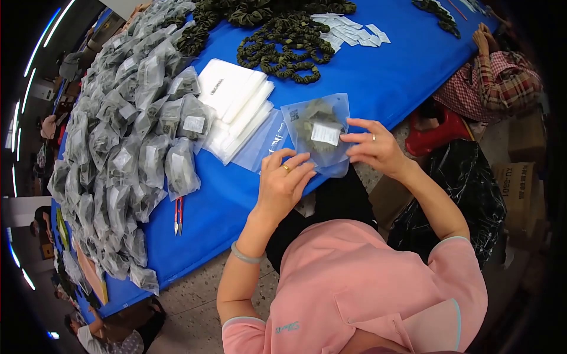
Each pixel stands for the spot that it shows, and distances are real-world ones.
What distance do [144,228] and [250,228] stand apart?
1.086 feet

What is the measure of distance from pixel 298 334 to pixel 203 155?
37.8cm

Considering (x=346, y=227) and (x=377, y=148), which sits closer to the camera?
(x=377, y=148)

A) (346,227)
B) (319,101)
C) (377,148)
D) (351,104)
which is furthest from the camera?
(346,227)

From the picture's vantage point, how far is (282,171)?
29.0 centimetres

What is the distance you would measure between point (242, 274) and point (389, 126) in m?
0.424

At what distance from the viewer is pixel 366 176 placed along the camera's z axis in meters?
1.049

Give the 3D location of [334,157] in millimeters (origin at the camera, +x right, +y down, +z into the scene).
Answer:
(92, -38, 308)

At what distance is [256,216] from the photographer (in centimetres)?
31.8

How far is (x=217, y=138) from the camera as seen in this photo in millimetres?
369

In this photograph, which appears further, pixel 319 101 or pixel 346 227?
pixel 346 227

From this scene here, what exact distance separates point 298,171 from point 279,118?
0.135m

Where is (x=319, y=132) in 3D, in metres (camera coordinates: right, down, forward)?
(0.065, -0.082, 0.307)

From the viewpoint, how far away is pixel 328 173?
1.096 feet

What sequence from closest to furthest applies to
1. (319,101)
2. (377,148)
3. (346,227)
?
(377,148) → (319,101) → (346,227)

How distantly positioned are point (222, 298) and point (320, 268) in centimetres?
19.9

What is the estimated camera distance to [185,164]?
33.4 cm

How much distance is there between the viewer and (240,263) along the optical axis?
302mm

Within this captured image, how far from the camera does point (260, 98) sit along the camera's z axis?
35.5cm

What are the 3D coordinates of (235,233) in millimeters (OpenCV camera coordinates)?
(-100, 114, 365)

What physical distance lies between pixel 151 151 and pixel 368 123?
1.449ft

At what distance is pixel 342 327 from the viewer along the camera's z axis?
0.153 metres
